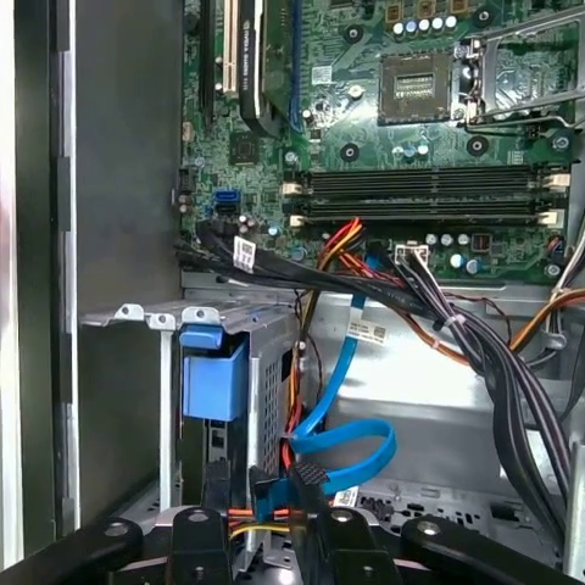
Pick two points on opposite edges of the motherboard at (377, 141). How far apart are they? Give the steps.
Physical span ≈ 24.7 cm
Endpoints: (182, 141), (578, 141)
Apparent span = 578 − 182 = 396 px
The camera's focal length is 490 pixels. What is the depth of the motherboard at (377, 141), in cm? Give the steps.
Depth = focal length × physical span ÷ apparent span = 490 × 24.7 ÷ 396 = 30.6 cm
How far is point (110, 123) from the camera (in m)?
0.259
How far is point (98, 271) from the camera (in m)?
0.251
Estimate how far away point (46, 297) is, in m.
0.208
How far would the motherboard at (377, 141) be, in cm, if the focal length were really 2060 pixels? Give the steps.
Depth = focal length × physical span ÷ apparent span = 2060 × 24.7 ÷ 396 = 128.5 cm
